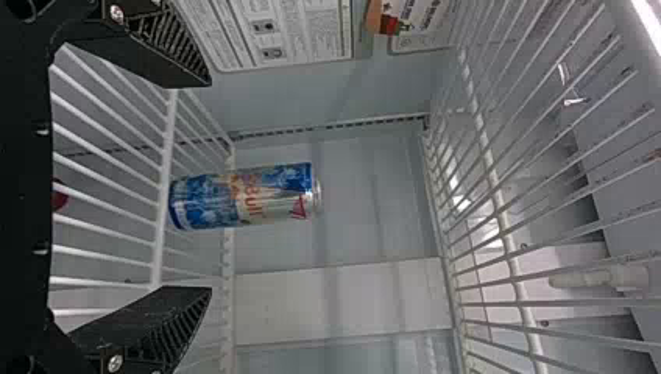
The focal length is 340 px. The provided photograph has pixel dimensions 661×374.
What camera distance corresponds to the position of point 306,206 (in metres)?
0.295

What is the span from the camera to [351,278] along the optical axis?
0.423 meters

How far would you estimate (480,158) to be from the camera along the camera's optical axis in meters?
0.283

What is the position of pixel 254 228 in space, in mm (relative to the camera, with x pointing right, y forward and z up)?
(-111, 467, -59)

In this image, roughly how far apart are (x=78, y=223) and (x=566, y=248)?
493mm

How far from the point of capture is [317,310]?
16.24 inches

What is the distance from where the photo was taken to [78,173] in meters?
0.491

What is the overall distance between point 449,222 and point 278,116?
25.7 centimetres

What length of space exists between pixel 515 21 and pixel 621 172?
0.382ft

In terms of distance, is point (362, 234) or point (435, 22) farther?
point (362, 234)

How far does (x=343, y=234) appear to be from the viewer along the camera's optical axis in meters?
0.460

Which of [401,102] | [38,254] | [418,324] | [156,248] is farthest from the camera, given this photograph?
[401,102]

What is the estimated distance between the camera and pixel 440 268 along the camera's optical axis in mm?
416

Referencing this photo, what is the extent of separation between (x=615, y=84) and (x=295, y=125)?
374 millimetres

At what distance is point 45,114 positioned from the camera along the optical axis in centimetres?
7.6

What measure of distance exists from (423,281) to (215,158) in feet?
1.013

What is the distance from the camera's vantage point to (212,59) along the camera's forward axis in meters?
0.339

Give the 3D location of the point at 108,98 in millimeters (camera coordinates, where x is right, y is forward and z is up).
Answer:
(-258, 381, 98)

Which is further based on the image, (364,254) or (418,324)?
(364,254)

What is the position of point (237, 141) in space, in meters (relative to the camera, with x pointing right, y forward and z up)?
(-0.140, 0.484, 0.064)

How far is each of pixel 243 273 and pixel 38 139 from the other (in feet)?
1.303

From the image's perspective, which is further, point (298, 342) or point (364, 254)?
point (364, 254)

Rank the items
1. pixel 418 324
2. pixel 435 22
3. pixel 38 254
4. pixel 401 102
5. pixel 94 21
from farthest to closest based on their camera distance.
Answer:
1. pixel 401 102
2. pixel 418 324
3. pixel 435 22
4. pixel 94 21
5. pixel 38 254
